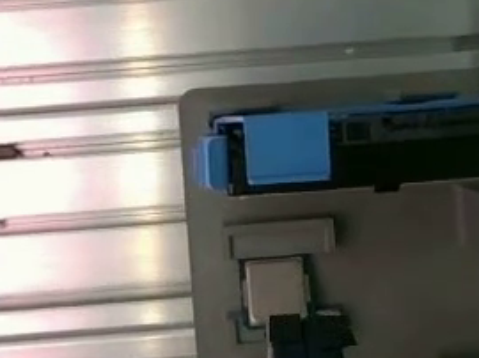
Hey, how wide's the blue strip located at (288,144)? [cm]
2.6 cm
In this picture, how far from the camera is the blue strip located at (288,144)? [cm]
21.8 cm
